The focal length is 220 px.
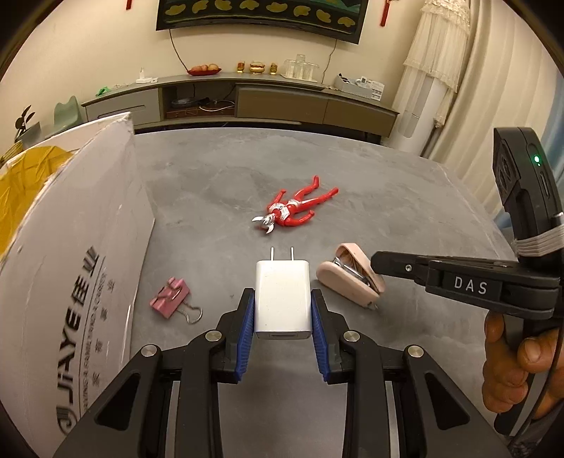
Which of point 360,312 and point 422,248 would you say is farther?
point 422,248

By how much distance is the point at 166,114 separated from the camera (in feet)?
3.620

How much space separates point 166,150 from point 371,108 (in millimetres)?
1462

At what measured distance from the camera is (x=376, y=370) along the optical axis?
56 mm

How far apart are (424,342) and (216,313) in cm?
19.2

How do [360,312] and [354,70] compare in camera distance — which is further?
[354,70]

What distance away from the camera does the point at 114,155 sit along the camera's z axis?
10.7cm

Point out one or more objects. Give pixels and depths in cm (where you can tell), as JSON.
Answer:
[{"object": "cardboard box", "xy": [71, 254]}, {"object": "pink binder clip", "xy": [170, 297], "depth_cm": 14.5}, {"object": "grey table", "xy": [387, 197], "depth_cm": 30.6}, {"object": "white charger", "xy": [282, 296], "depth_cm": 11.1}]

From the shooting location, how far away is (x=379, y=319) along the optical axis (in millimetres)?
171

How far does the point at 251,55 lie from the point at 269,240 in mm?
1616

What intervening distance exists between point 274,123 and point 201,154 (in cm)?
114.6

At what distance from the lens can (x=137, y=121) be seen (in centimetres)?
103.4

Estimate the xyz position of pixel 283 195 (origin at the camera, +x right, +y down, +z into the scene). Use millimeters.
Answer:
(2, -51, 249)

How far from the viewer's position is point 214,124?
134.6 centimetres

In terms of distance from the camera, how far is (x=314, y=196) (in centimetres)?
27.2

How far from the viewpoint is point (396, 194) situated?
0.317 metres

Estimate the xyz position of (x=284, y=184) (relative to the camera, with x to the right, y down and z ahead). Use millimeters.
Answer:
(3, -71, 279)
